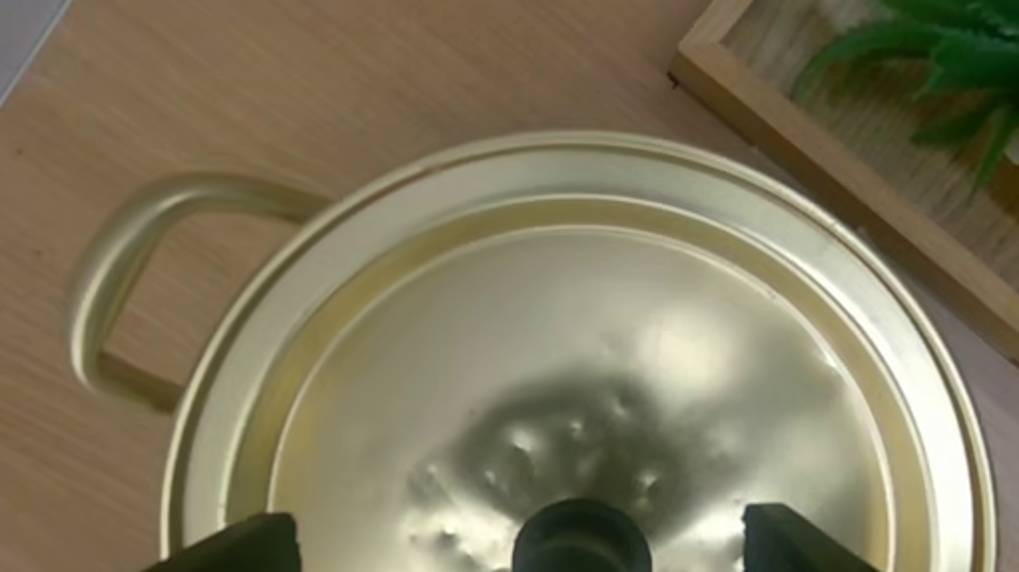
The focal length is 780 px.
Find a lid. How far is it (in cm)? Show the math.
Pixel: (529, 323)
Opposite edges: (168, 487), (990, 487)
Size in pixels = 990 - 168 = 822 px
Physical size: about 16.7 cm
Depth = focal length * physical size / size in pixels = 780 * 16.7 / 822 = 15.8 cm
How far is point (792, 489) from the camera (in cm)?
16.0
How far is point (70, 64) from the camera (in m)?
0.22
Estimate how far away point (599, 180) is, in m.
0.15
